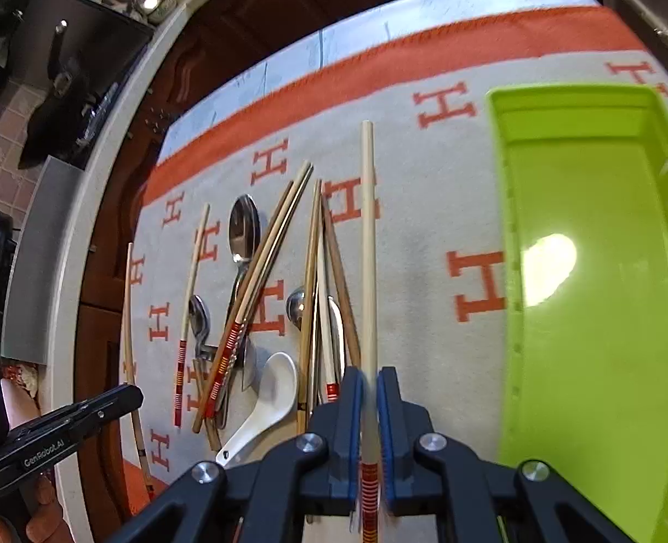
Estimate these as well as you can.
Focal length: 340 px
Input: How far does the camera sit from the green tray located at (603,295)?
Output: 0.142 m, roughly.
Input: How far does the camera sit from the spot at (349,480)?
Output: 0.068 m, roughly.
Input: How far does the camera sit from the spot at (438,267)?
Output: 0.203 m, roughly.
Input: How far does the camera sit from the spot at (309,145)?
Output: 0.296 m, roughly.
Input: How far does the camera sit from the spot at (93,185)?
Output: 0.456 m, roughly.
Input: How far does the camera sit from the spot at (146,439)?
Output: 0.327 m, roughly.
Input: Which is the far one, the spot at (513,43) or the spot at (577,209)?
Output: It would be the spot at (513,43).
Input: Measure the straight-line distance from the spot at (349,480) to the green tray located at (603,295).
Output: Somewhere around 0.168 m.
